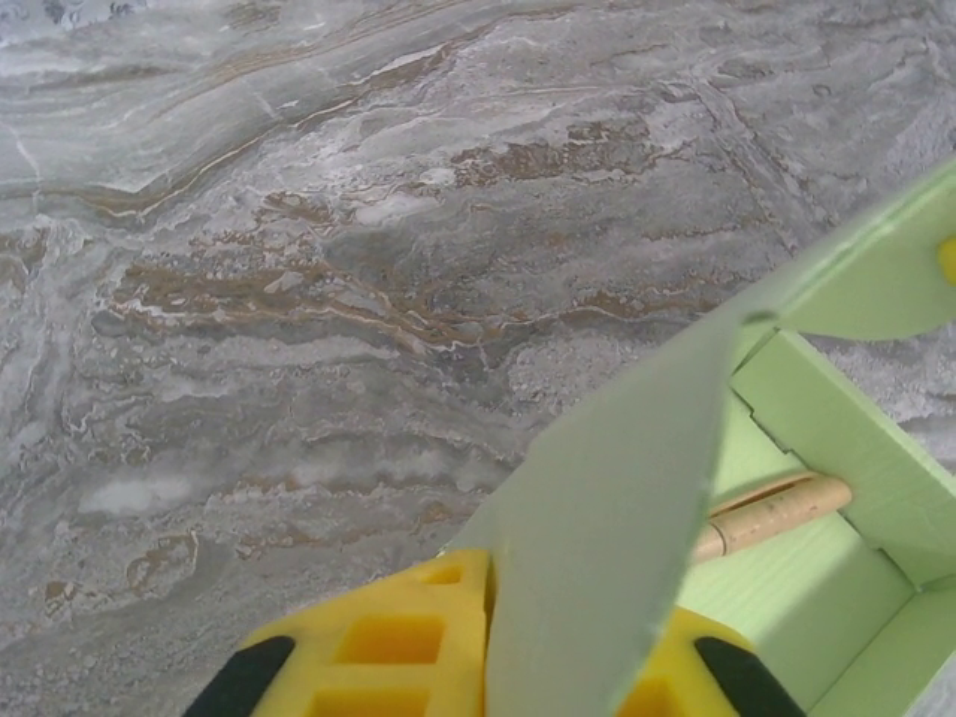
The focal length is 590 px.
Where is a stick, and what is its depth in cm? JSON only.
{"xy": [771, 513], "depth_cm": 20.5}
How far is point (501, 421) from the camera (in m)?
0.225
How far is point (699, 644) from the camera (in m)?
0.061
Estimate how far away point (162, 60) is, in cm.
30.3
